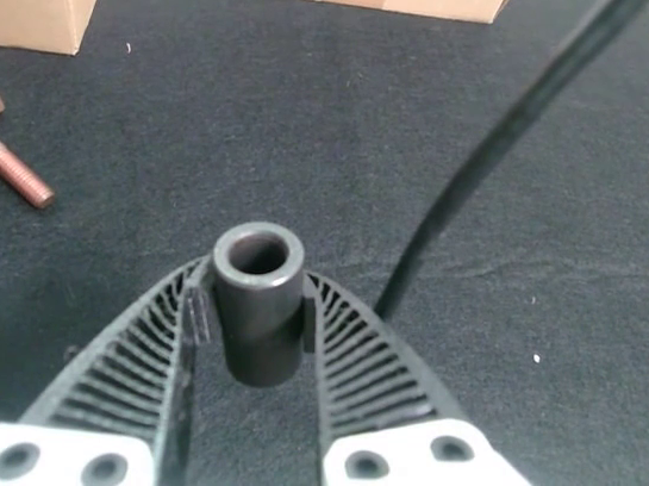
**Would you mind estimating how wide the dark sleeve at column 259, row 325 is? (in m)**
0.020 metres, roughly.

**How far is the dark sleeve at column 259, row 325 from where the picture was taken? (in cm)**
Looks like 11.8 centimetres.

